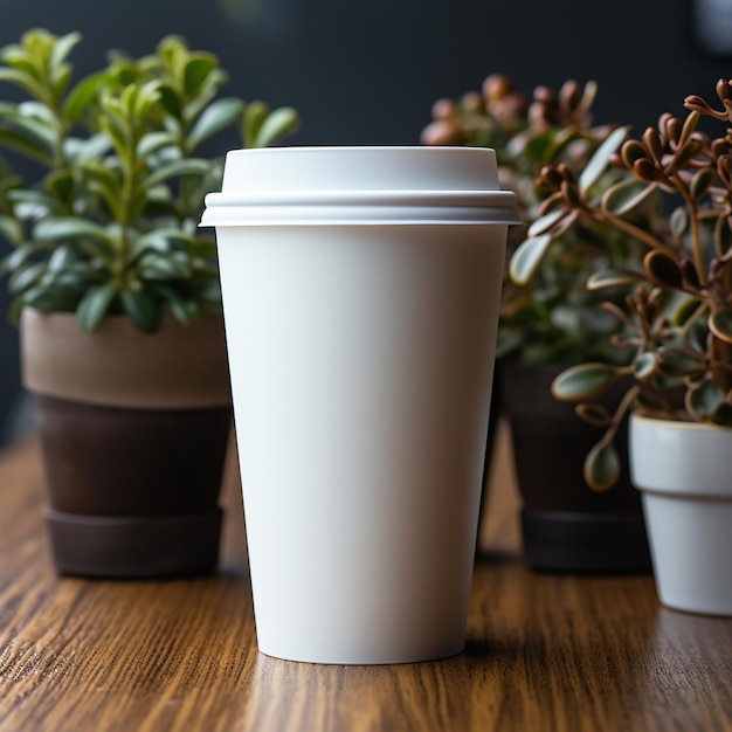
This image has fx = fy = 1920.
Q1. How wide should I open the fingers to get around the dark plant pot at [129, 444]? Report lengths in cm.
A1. Somewhere near 6.7 centimetres.

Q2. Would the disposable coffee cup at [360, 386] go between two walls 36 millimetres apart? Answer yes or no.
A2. No

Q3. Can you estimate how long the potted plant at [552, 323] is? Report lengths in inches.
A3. My estimate is 7.1 inches.

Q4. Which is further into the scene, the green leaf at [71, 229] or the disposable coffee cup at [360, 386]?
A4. I think the green leaf.

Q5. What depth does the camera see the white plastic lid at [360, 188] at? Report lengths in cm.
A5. I'd estimate 55.2 centimetres.

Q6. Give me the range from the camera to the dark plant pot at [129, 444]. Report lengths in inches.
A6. Estimated at 26.7 inches.

